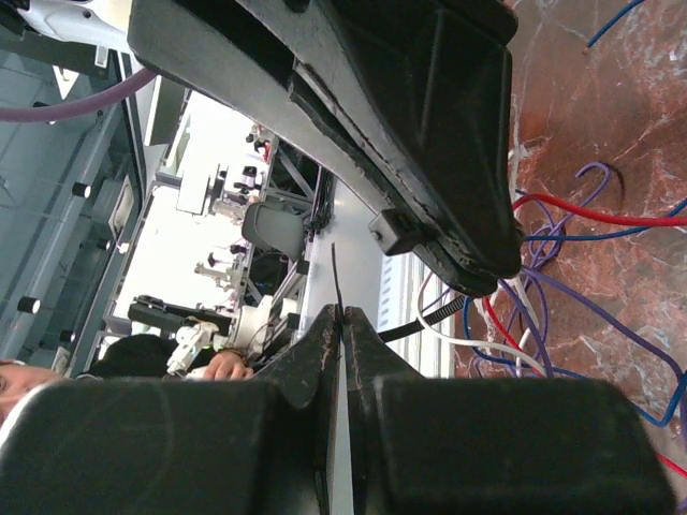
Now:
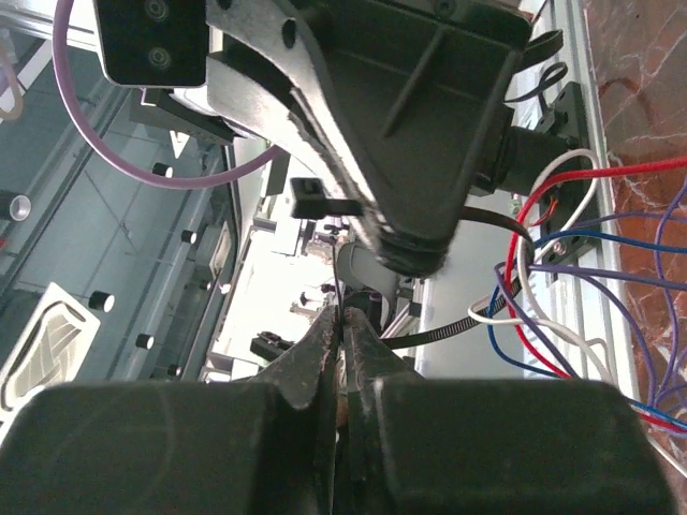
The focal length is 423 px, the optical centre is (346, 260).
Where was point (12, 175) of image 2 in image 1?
out of view
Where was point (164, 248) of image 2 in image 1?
[52, 202]
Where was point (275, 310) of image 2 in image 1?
[179, 272]
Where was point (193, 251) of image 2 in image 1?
[89, 207]
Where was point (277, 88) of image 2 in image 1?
moved
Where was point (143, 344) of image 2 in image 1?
[27, 309]
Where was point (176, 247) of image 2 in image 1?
[67, 201]
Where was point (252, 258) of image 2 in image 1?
[155, 215]
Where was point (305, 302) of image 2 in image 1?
[213, 263]
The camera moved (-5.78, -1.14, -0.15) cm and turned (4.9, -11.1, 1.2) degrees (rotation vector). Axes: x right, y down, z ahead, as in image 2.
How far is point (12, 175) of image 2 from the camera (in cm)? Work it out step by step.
Match in image 1: out of view, so can't triangulate
Depth ~ 316.4 cm
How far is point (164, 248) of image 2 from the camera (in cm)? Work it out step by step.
Match in image 1: (52, 202)
Lens distortion: small
With the camera's turn undone = (52, 202) rotated by (-4.9, 11.1, -1.2) degrees = (161, 247)
Parallax in x = 161 - 164 = -3 px, too small to triangulate
Depth ~ 499.3 cm
